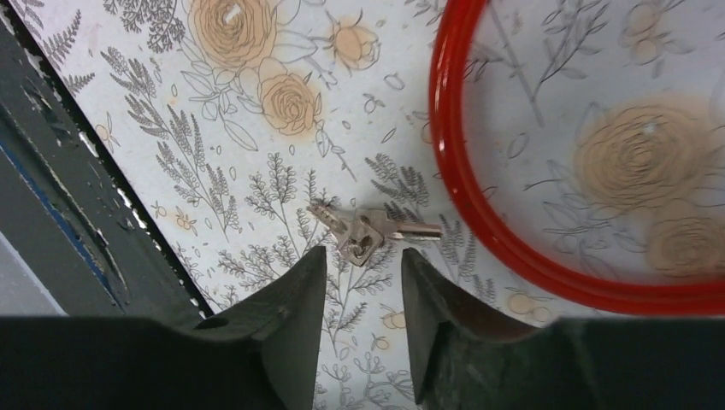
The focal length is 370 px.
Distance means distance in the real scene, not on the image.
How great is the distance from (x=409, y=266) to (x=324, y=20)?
102 millimetres

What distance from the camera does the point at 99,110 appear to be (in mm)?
195

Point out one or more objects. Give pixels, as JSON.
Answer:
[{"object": "red cable lock", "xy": [479, 205]}]

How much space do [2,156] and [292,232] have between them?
192mm

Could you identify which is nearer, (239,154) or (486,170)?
(486,170)

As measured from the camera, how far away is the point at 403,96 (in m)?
0.149

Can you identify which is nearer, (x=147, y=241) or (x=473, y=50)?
(x=473, y=50)

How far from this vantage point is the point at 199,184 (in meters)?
0.195

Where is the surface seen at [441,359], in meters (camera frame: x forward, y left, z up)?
(0.070, -0.014, -0.029)

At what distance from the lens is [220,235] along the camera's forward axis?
204 millimetres

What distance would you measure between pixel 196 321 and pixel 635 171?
0.248 m

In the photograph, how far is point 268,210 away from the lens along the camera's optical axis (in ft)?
0.620

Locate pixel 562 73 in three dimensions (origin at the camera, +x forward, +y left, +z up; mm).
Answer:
(131, -70, 49)

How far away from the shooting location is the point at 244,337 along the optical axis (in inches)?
2.30

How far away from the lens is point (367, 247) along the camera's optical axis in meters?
0.172

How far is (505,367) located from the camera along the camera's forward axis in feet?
0.153

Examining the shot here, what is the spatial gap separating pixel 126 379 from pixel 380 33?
141 mm

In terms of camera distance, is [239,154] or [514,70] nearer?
[514,70]
